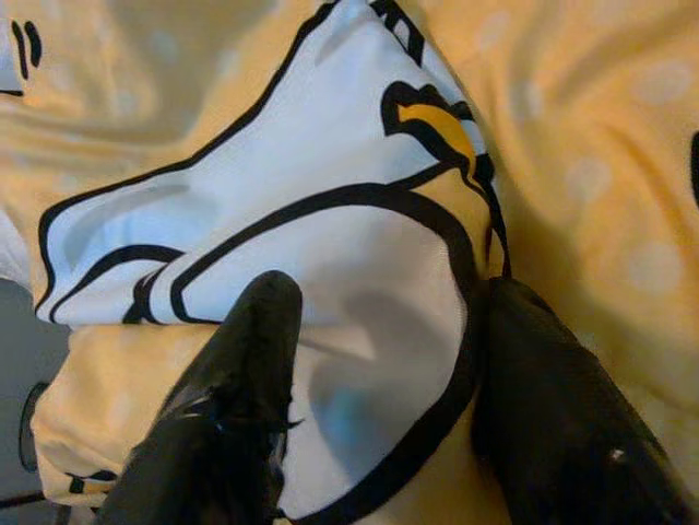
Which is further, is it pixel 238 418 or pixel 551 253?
pixel 551 253

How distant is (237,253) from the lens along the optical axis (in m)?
0.13

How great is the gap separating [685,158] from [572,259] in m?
0.03

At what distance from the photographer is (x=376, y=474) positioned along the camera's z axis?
0.293 feet

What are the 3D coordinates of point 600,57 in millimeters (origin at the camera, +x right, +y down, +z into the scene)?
(60, -48, 104)

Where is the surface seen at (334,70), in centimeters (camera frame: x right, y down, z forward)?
(-0.4, -6.1, 14.4)

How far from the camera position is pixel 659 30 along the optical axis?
0.10m

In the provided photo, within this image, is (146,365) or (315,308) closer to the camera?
(315,308)

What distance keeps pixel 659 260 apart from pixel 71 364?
18.6 centimetres

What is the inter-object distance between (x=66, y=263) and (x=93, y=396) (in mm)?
65

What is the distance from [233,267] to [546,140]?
0.09 metres

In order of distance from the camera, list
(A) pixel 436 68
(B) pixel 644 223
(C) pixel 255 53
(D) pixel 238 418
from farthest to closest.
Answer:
1. (C) pixel 255 53
2. (A) pixel 436 68
3. (B) pixel 644 223
4. (D) pixel 238 418

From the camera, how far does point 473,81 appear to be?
0.398 feet

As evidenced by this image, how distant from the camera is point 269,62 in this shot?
161 millimetres

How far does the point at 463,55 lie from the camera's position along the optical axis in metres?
0.12

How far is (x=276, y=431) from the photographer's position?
0.07 m

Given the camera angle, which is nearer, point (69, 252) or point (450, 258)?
point (450, 258)

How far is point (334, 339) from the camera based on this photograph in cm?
10.5

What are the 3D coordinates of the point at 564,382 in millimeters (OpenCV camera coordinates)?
(34, 19, 67)

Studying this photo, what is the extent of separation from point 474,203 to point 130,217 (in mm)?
137

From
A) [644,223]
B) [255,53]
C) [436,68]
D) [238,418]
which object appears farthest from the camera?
[255,53]

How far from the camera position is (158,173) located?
0.597 ft

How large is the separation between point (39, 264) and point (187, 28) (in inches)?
4.59
